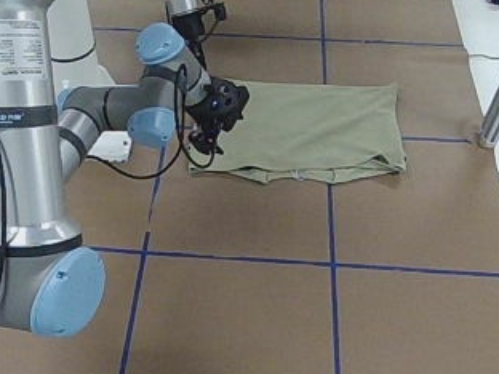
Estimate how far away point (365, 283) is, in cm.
121.2
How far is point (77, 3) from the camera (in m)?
1.195
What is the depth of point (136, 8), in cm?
177.5
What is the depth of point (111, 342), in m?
1.127
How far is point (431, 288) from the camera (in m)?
1.200
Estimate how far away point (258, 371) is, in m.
1.093
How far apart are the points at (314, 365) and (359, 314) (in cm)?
14.9
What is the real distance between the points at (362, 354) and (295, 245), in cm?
28.1
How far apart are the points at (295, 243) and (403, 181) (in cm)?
32.7
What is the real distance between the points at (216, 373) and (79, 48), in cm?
74.5
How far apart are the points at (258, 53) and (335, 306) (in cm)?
83.6
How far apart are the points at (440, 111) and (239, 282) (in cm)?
74.2
